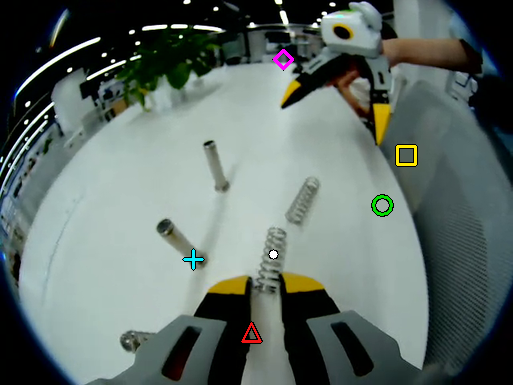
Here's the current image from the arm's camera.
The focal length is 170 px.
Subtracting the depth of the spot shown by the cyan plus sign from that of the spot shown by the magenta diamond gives 3.027 metres.
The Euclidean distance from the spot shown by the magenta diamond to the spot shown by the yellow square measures 4.448 metres.
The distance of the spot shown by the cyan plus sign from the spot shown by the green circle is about 0.193 metres.
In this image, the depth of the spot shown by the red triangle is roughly 0.092 metres.
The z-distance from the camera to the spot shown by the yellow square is 0.181 metres.
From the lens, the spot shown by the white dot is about 0.126 metres away.
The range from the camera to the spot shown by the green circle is 0.154 metres.
